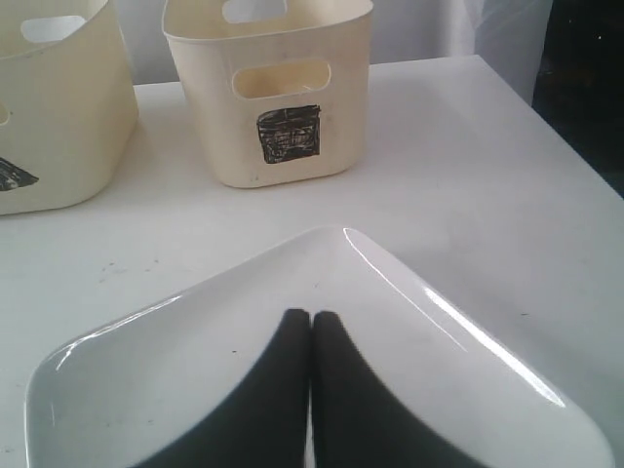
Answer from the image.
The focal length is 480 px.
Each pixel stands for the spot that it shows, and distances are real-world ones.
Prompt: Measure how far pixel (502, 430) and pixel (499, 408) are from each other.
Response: 1.3cm

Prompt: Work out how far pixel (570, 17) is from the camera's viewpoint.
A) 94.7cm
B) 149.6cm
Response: A

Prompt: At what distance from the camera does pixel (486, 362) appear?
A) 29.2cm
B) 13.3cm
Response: A

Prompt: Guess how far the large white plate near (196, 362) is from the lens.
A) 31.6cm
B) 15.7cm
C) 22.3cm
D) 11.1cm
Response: A

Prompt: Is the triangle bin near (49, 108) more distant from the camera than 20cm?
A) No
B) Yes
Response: B

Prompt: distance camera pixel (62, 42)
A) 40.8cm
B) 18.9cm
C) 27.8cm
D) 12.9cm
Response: A

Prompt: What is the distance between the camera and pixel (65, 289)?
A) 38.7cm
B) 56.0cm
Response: A

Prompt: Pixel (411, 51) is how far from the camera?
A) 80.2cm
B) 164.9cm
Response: A

